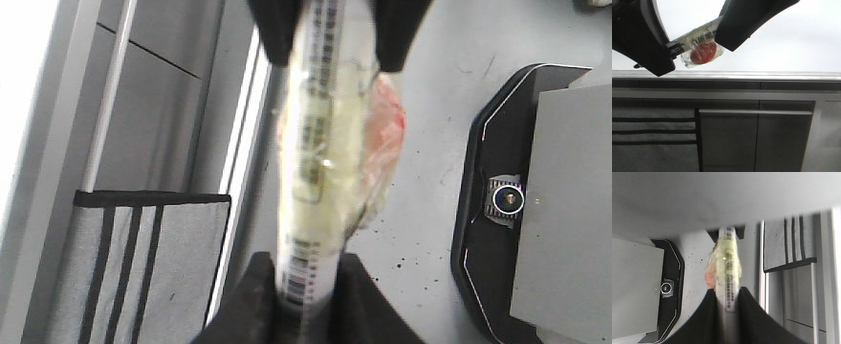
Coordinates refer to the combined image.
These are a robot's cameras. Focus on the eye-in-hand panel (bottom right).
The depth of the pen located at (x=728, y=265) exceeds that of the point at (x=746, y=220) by 0.8 inches.
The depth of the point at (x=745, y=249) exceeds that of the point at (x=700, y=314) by 40.8 inches.
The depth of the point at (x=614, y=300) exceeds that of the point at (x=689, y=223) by 17.7 inches.
